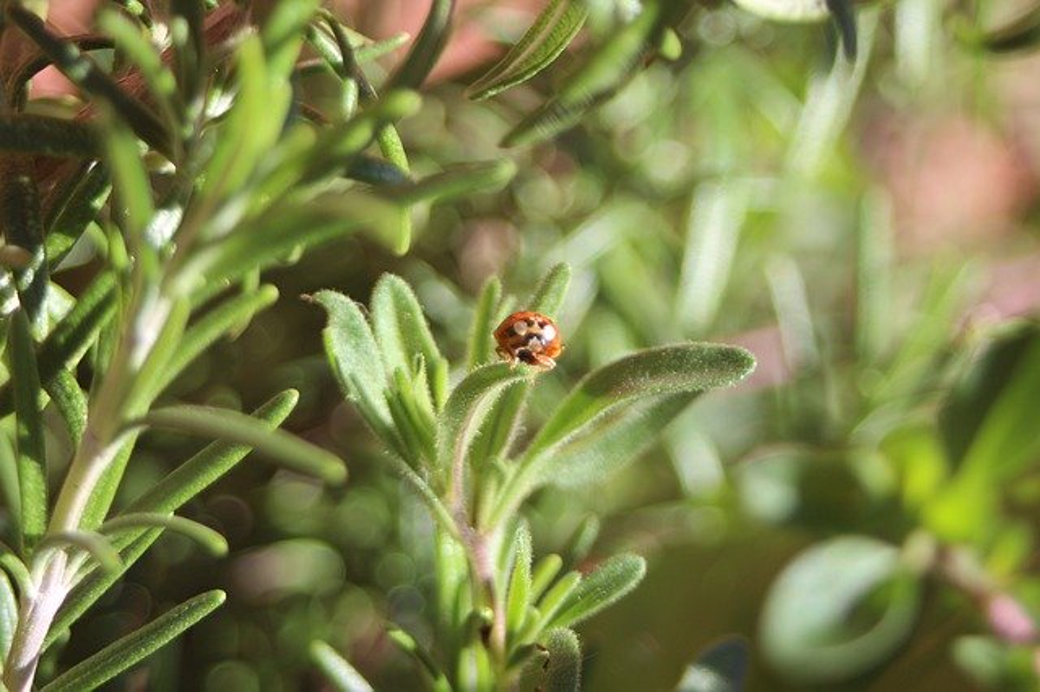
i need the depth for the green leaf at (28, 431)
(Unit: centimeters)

I'd say 12.1 centimeters.

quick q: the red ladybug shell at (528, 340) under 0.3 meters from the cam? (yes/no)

Yes.

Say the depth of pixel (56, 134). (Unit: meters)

That's 0.117 meters.

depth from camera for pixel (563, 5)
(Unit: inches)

About 5.3 inches from the camera.

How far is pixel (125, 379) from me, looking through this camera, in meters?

Around 0.112 meters.

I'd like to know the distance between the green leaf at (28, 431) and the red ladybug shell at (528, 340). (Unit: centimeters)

Somewhere around 3.7 centimeters.

